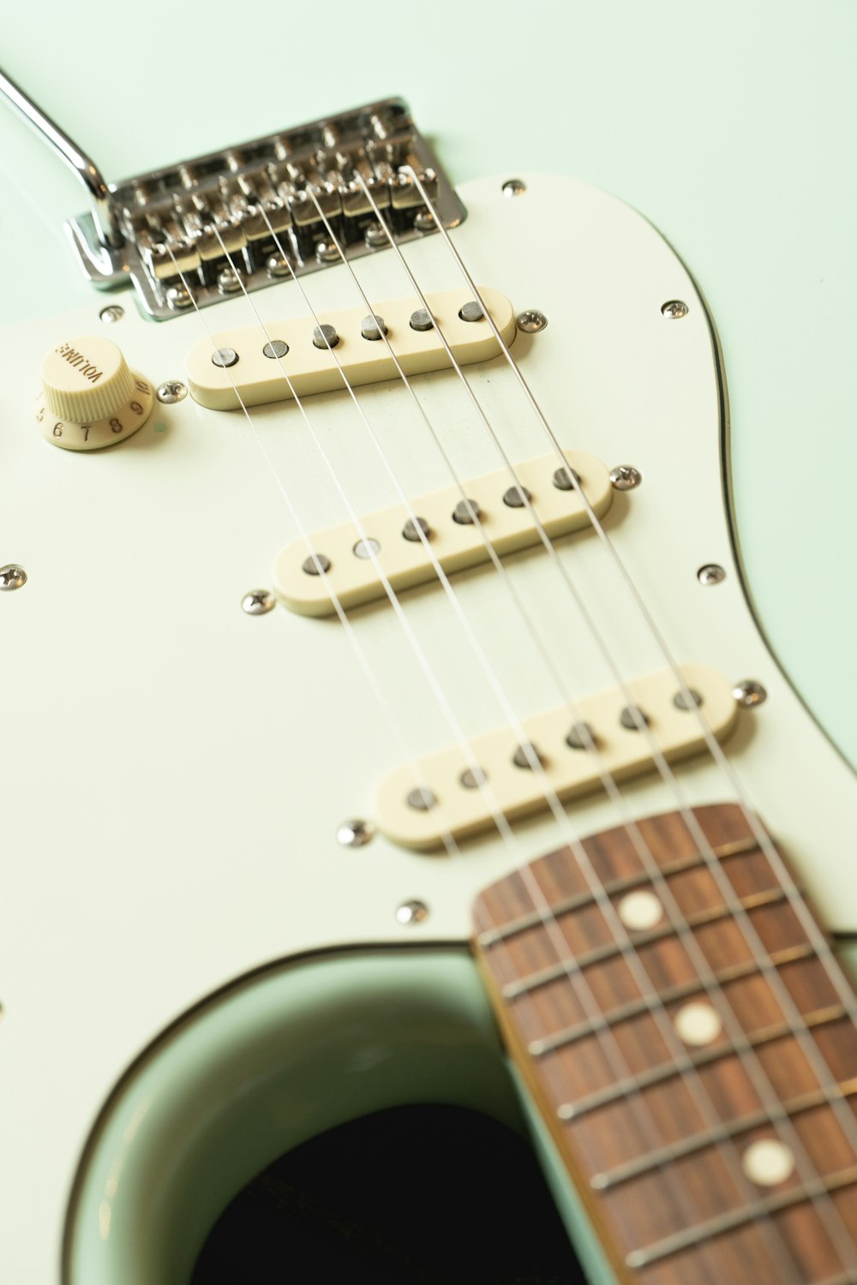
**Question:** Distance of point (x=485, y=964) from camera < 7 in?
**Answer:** No

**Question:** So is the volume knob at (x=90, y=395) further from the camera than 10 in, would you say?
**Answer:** Yes

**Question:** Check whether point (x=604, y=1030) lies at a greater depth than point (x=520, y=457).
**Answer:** No

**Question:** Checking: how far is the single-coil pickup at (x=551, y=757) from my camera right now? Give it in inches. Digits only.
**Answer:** 13.3

